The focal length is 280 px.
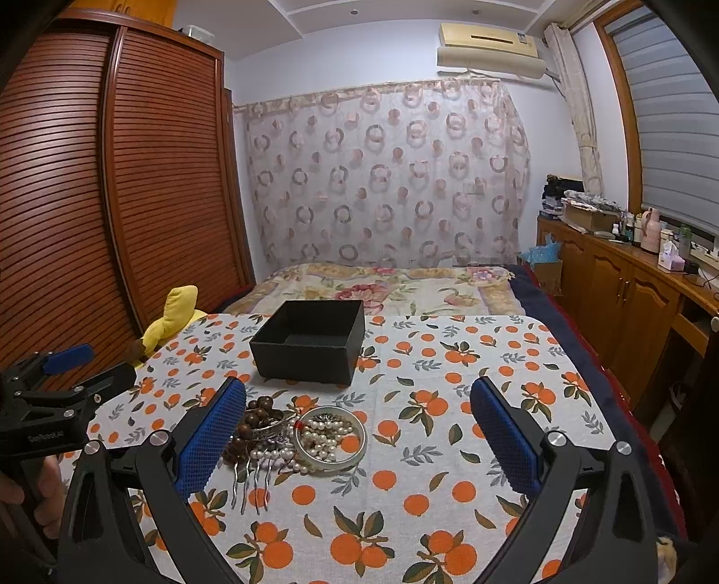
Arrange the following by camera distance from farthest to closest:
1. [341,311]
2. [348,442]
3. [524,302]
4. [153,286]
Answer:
[524,302] → [153,286] → [341,311] → [348,442]

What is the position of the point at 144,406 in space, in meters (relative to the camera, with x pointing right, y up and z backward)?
(-0.307, -0.149, -0.288)

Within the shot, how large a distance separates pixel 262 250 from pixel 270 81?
5.258 feet

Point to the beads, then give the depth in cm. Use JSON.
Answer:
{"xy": [260, 414], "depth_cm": 25.0}

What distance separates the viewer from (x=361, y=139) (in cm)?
188.2

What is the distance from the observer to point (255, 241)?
7.668 ft

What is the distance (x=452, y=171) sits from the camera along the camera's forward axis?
186.5 cm

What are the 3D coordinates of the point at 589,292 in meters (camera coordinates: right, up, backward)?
(1.361, 0.062, -1.206)

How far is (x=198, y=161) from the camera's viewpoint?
1002 mm

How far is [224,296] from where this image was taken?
1.272 meters

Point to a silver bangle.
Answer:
(330, 438)

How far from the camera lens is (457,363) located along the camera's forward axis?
0.345m

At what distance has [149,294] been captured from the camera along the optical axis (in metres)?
0.796

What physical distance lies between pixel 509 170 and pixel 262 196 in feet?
6.745

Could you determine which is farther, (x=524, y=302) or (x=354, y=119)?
(x=354, y=119)

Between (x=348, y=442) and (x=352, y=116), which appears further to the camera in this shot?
(x=352, y=116)

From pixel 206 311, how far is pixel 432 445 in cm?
117.6

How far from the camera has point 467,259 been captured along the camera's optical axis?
6.950 feet

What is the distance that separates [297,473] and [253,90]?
272.9 centimetres
